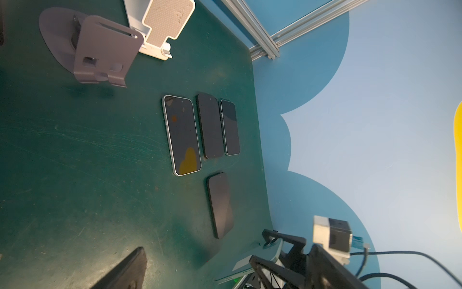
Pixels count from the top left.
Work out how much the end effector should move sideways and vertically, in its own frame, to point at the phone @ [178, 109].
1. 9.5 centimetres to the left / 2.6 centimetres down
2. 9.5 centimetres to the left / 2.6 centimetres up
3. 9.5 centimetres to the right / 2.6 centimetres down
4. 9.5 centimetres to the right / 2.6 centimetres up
2
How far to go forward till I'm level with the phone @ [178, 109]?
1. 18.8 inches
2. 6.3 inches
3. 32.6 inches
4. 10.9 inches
4
